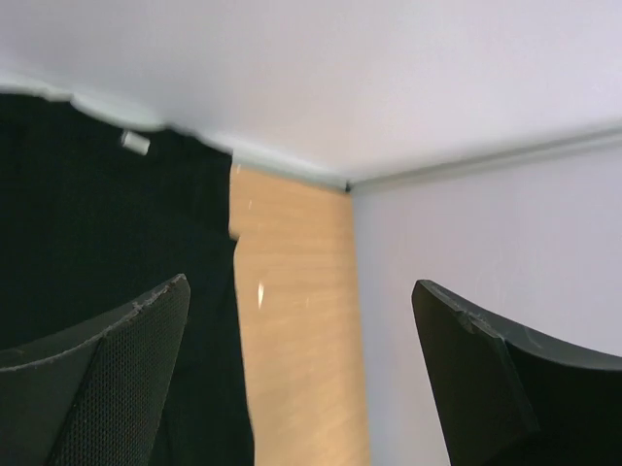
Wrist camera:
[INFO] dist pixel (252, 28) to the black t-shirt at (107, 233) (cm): 24
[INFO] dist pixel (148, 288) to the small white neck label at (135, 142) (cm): 16
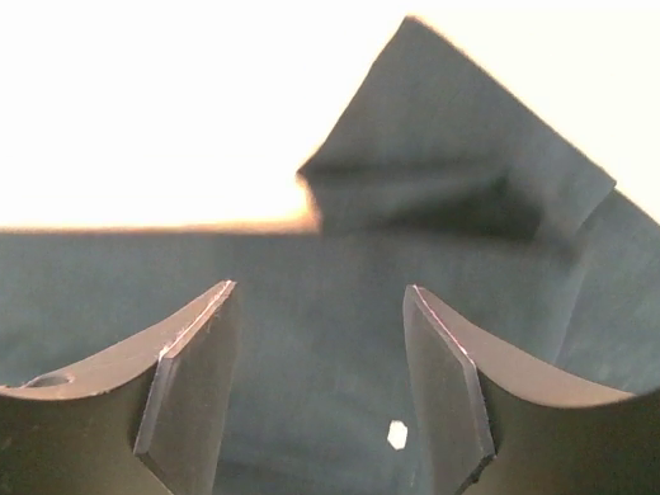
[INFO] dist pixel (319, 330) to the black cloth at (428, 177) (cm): 8
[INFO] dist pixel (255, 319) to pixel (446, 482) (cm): 13
